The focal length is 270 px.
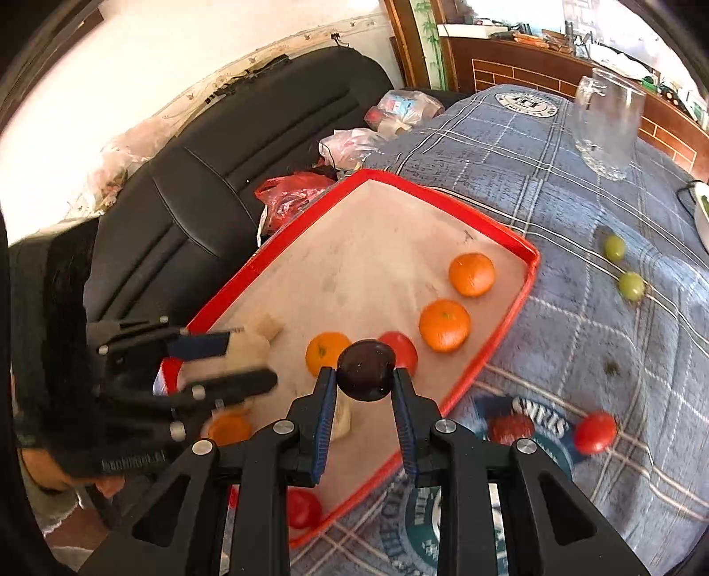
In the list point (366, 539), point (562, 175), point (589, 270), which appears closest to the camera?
point (366, 539)

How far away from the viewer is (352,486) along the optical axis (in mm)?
156

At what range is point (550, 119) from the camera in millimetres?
304

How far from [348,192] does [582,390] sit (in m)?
0.286

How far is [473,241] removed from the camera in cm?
22.5

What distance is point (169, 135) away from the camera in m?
0.629

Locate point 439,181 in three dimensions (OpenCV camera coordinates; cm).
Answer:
(8.4, -13.3, 26.5)

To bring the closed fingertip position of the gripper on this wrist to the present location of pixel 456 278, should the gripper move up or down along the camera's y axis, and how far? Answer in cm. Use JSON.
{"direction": "up", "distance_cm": 5.6}

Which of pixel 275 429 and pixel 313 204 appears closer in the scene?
pixel 275 429

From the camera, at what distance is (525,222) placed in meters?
0.229

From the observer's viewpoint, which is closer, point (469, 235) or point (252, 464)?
point (252, 464)

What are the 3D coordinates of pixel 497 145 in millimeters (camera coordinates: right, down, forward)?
(188, -221, 297)

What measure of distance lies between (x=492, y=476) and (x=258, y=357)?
145 millimetres

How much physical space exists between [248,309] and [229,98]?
3.068 feet

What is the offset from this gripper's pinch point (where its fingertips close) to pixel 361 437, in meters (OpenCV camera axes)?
(-0.001, 0.055, 0.044)

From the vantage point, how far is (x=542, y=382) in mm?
158

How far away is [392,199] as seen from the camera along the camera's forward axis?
0.264 metres

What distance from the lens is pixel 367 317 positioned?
0.710 ft

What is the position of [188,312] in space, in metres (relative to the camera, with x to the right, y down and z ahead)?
(-0.586, 0.026, 0.788)

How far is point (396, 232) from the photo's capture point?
0.251 metres

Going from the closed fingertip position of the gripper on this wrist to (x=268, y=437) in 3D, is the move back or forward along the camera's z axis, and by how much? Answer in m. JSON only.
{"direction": "back", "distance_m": 0.057}

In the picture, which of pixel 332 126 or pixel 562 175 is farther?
pixel 332 126

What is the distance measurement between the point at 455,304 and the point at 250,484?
0.161m

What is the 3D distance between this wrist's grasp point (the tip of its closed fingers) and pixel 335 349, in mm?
54

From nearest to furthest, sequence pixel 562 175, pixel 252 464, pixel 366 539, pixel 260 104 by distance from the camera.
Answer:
pixel 252 464 → pixel 366 539 → pixel 562 175 → pixel 260 104

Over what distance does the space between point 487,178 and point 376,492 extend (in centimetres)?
29.7

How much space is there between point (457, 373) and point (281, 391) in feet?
0.439
